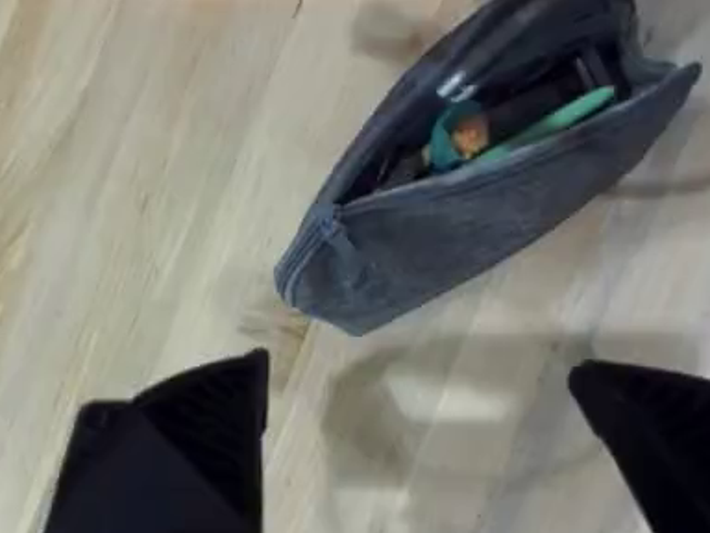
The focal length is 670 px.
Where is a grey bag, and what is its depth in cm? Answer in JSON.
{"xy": [391, 245], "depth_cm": 35.4}
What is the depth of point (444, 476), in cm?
39.9
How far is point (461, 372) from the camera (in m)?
0.400
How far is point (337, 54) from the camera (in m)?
0.440
